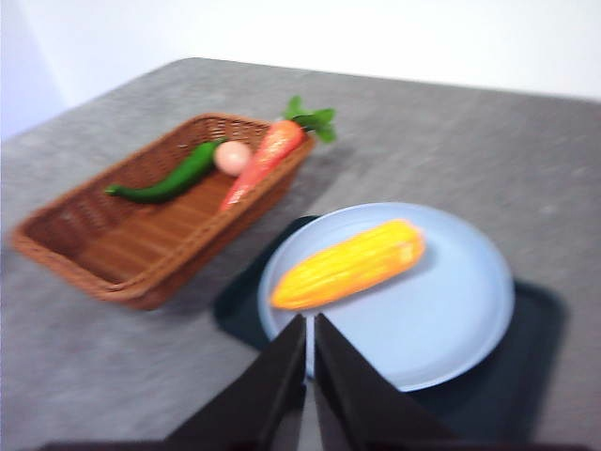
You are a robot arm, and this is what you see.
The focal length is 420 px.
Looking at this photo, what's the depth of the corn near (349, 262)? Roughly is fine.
35 cm
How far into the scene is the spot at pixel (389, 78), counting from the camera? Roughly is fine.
75 cm
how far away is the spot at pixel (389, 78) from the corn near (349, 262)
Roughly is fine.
51 cm
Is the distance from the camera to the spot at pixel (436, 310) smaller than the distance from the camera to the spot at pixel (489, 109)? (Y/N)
Y
